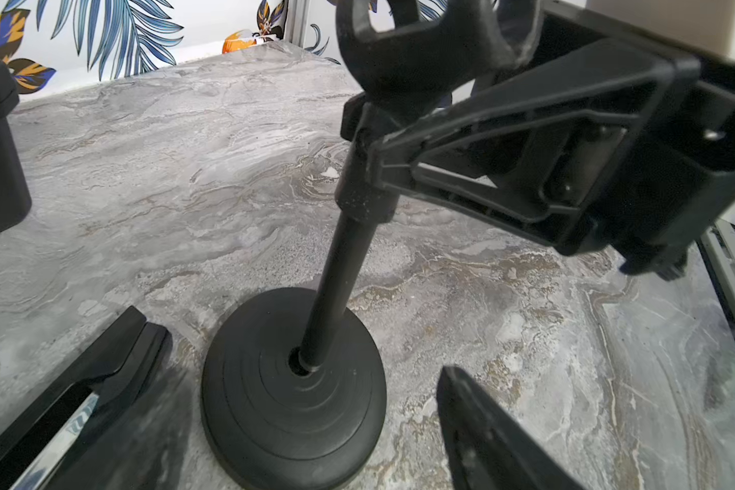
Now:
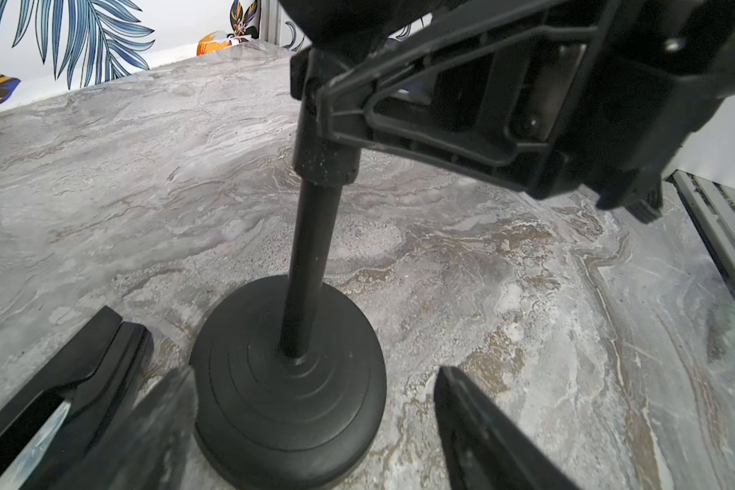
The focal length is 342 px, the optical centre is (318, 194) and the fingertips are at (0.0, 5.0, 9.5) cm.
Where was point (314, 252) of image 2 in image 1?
[343, 278]
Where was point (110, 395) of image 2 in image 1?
[134, 391]
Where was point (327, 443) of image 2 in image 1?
[327, 455]
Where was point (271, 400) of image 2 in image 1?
[278, 409]
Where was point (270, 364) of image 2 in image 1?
[280, 374]
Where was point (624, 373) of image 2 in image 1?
[618, 413]
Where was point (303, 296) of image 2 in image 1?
[326, 318]
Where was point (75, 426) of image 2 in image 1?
[102, 417]
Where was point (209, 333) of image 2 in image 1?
[224, 338]
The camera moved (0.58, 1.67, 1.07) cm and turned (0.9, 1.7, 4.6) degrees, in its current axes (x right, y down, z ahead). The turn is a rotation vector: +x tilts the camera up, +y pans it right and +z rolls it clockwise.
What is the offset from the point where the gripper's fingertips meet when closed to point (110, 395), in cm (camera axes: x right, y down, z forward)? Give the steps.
Same point in image 1: (134, 391)
Lens distortion: small
With the camera's turn undone = (134, 391) rotated by (-0.9, -1.7, -4.6) degrees = (136, 416)
Parallax in x = 136 − 110 = 26 px
Pixels from centre = 136 − 318 = -182 px
Depth = (focal length × move right − pixels from centre × move ahead) ÷ parallax = (342 × 0.58 − (-182) × 1.07) ÷ 26 = (198.36 − (-194.74)) ÷ 26 = 393.1 ÷ 26 = 15.1 cm
Right of the camera ≈ -9.2 cm
Down from the camera ≈ 8.4 cm
Offset = (right, down, depth) − fingertips = (-9.2, 8.4, 15.1) − (0.0, 5.0, 9.5) = (-9.2, 3.4, 5.6) cm
Between the fingers? no
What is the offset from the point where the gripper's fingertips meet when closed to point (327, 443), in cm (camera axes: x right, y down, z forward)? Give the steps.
Same point in image 1: (327, 455)
Lens distortion: small, but non-square pixels can throw off triangulation
Depth by eye ≈ 17.0 cm
Right of the camera ≈ 0.5 cm
Down from the camera ≈ 11.7 cm
Offset = (right, down, depth) − fingertips = (0.5, 11.7, 17.0) − (0.0, 5.0, 9.5) = (0.5, 6.7, 7.5) cm
Between the fingers? no
